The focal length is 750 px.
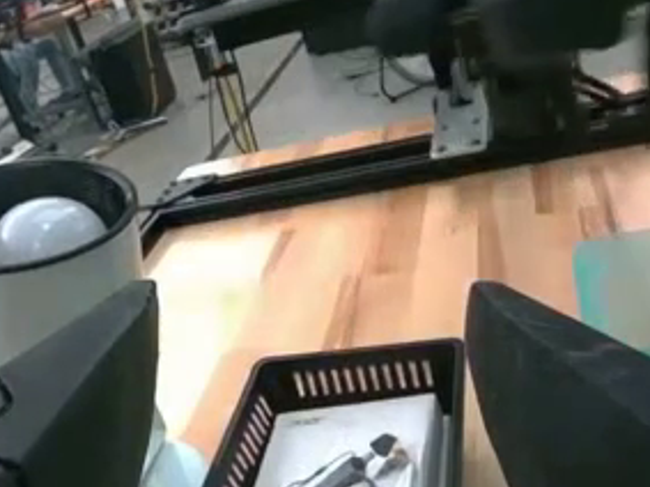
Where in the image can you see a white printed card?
(338, 474)

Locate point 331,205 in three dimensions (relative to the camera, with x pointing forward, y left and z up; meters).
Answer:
(0.738, -0.005, 0.038)

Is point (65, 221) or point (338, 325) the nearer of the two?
point (65, 221)

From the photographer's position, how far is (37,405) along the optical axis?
0.067m

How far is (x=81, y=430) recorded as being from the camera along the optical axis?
2.74 inches

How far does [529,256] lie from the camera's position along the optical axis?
1.872 ft

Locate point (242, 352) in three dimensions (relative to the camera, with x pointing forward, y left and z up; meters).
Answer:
(0.553, 0.062, -0.080)

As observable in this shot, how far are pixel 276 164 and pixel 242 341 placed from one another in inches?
11.21

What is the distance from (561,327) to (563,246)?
0.497 metres

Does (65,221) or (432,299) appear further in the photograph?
(432,299)

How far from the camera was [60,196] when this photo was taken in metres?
0.359

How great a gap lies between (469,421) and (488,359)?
1.138 ft

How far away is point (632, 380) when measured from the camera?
78 millimetres

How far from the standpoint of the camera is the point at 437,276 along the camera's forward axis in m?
0.573

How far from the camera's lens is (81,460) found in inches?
2.76

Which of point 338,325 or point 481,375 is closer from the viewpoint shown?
point 481,375

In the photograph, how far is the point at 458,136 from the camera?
2.358 feet

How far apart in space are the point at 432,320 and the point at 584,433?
45.1cm
